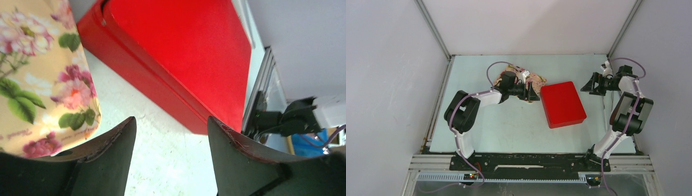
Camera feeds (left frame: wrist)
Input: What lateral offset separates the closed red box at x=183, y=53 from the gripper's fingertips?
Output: I'd say 0.013m to the right.
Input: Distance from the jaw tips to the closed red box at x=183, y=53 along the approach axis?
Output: Roughly 0.082m ahead of the tips.
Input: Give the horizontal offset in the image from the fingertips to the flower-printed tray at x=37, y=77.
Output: About 0.121m to the left, I think.
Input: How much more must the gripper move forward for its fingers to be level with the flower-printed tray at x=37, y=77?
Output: I'd say 0.033m.
